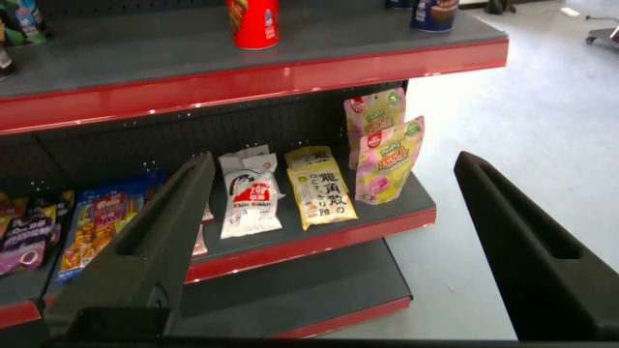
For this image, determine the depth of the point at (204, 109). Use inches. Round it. 31 inches
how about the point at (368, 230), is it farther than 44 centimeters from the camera Yes
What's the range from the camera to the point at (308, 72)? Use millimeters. 427 millimeters
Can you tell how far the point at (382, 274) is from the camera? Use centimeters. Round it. 114 centimeters
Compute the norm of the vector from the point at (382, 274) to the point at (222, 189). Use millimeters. 660 millimeters
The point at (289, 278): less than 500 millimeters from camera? No
